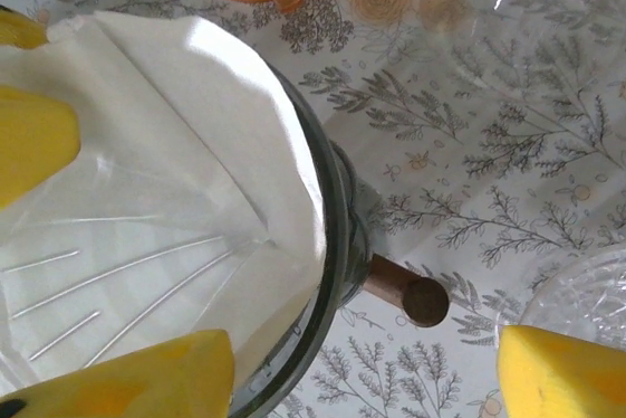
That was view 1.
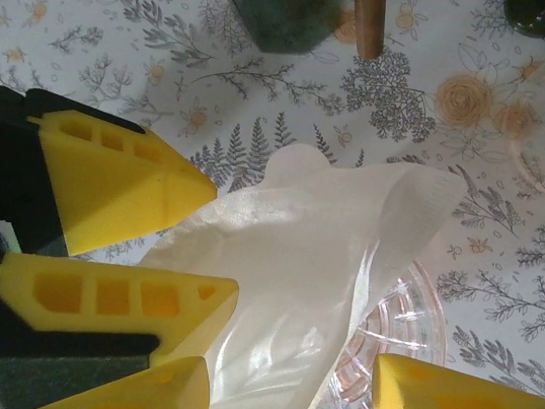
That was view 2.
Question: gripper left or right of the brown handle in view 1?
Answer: left

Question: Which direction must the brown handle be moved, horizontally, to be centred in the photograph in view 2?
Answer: left

